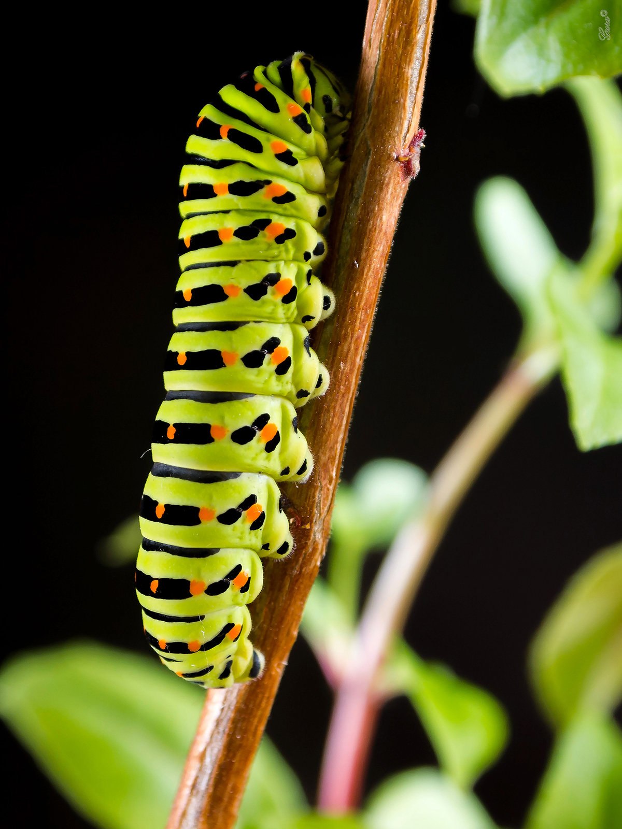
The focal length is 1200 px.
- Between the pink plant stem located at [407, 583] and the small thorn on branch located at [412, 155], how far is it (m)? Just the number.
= 0.047
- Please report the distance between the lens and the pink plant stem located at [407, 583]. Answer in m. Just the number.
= 0.103
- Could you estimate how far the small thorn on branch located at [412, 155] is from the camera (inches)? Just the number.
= 2.6
